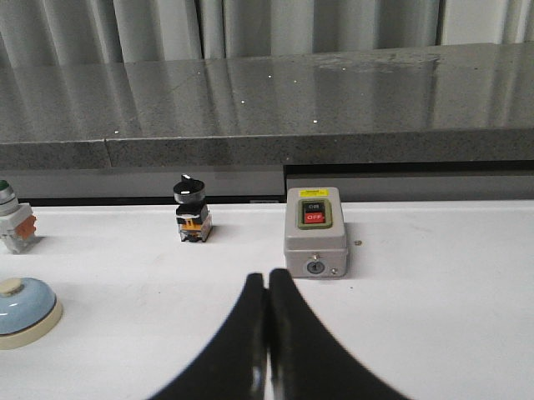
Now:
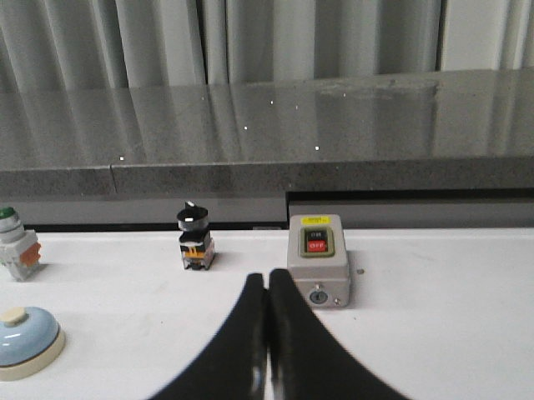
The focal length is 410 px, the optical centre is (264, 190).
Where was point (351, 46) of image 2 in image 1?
[351, 19]
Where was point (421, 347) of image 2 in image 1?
[418, 316]
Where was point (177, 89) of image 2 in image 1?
[172, 64]
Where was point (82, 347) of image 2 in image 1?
[79, 316]
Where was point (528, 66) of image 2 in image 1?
[530, 40]
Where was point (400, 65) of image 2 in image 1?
[401, 39]
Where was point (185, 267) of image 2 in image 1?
[182, 240]
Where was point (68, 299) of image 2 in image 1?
[64, 271]
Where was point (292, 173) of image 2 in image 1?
[290, 146]
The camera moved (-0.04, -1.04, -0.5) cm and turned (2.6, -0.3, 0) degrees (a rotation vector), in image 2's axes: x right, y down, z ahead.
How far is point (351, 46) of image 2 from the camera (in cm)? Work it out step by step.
Same point in image 1: (351, 19)
Lens distortion: small
Corrected for the turn = (351, 19) rotated by (-2.6, 0.3, 0) degrees = (352, 40)
Shift in y = 40 - 46 = -6 px, too small to triangulate
Estimated depth ≈ 106.0 cm
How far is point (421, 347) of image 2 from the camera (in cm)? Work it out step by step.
Same point in image 1: (418, 316)
Lens distortion: small
Corrected for the turn = (418, 316) rotated by (-2.6, 0.3, 0) degrees = (423, 337)
Shift in y = 337 - 347 = -10 px
Pixels from centre = 337 - 190 = 147 px
Depth = (focal length · move down - pixels from centre · move ahead) / shift = (410 · (-1.04) - 147 · (-0.5)) / (-10) = (-426.4 - (-73.5)) / (-10) = -352.9 / (-10) = 35.3 cm
